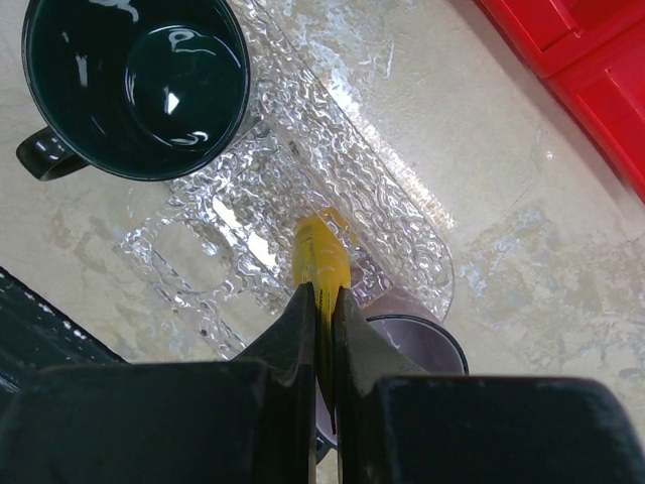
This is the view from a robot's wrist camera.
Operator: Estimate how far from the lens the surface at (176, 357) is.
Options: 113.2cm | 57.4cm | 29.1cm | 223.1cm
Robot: 29.1cm
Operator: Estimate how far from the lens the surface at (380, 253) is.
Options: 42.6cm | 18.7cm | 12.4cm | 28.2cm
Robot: 28.2cm
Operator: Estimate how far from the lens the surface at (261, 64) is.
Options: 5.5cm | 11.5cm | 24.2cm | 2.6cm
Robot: 24.2cm
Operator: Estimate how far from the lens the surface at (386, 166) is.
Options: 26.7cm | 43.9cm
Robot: 26.7cm
